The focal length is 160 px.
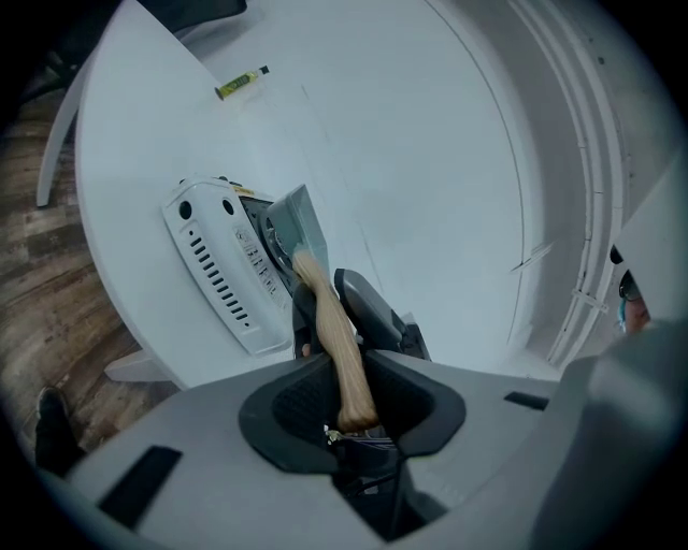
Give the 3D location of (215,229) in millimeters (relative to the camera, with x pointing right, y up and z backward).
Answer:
(-157, 55, -164)

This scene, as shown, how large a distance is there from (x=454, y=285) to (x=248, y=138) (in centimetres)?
124.7

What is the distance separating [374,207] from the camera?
25.80 inches

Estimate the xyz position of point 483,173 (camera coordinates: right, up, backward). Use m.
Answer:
(0.743, 0.542, -0.626)

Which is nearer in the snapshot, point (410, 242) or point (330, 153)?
point (330, 153)

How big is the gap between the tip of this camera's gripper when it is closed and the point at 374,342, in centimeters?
2.0

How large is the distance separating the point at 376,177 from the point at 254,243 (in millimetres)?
590

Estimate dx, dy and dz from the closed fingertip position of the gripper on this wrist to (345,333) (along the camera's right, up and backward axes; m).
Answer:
(-0.007, 0.017, 0.014)

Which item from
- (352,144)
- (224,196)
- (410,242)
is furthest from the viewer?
(410,242)

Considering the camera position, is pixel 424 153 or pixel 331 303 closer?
pixel 331 303

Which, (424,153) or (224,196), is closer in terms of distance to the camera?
(224,196)

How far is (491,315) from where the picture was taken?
0.943 metres

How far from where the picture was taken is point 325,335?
0.096 m

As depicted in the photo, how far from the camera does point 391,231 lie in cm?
69.3

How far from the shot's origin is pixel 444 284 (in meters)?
0.806

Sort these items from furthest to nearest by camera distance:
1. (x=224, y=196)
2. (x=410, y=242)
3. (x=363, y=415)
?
(x=410, y=242)
(x=224, y=196)
(x=363, y=415)

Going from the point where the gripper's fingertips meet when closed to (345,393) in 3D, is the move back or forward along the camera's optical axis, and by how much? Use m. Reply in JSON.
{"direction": "back", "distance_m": 0.030}

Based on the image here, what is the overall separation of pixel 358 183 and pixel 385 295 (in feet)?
1.753

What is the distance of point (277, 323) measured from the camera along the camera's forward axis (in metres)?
0.224

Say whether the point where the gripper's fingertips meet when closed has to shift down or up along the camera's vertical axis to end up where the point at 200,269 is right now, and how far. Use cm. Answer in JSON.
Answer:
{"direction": "up", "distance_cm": 6.0}

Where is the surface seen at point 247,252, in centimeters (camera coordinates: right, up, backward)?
(-13.6, 3.0, -20.9)

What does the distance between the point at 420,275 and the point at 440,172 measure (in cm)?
51.1

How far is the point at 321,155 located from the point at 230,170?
0.362 m

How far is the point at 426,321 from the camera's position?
0.873 metres

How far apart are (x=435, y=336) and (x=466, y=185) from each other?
895 mm

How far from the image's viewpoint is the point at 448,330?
0.922 m

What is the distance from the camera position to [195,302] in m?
0.174
